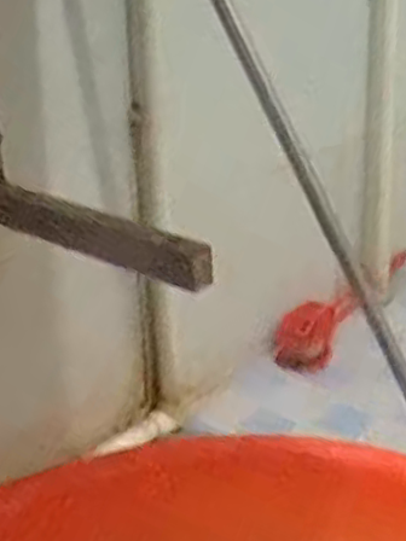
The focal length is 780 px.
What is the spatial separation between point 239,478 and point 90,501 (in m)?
0.133

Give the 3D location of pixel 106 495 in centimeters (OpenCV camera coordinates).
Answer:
(-8.3, 19.9, 71.0)

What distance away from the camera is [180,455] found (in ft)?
2.315

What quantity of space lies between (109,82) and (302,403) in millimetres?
530

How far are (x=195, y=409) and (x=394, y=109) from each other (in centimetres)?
60.3

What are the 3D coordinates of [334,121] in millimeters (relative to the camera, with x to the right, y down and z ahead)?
(229, -261, 1346)

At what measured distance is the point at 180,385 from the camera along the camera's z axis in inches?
44.37

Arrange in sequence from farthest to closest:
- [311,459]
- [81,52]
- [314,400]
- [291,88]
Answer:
[291,88] > [314,400] > [81,52] > [311,459]

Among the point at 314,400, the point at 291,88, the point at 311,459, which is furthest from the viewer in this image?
the point at 291,88

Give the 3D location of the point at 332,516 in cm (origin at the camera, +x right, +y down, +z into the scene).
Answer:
(11.4, 21.4, 68.0)

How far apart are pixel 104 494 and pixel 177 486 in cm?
6.4

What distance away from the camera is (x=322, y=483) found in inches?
26.79

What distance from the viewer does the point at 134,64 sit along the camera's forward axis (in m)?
0.843

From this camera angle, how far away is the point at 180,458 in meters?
0.706

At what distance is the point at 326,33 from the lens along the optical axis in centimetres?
116.3

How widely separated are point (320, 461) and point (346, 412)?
1.394ft

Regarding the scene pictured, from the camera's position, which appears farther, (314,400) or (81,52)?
(314,400)

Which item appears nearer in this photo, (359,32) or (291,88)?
(359,32)

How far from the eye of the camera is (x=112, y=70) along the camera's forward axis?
840 mm

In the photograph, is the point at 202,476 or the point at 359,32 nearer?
the point at 202,476

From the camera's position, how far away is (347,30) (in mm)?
1129

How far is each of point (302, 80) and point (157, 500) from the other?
0.793m

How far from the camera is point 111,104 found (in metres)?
0.859
